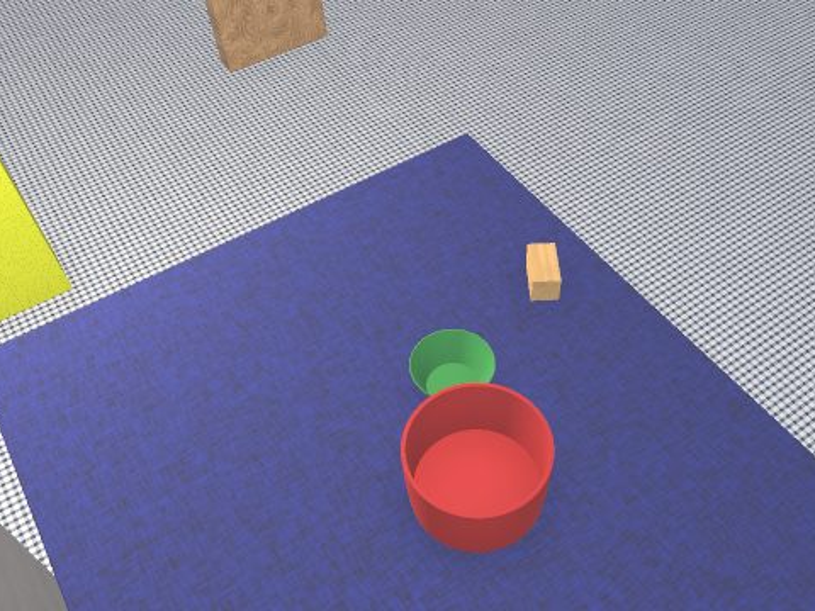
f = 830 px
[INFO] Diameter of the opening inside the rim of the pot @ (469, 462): 13.9 centimeters
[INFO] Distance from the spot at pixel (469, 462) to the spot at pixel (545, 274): 25.8 centimeters
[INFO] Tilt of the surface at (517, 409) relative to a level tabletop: 88°
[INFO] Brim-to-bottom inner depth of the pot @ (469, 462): 8.1 centimeters
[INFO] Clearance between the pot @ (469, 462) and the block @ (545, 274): 18.8 centimeters
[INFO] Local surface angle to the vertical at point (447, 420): 3°
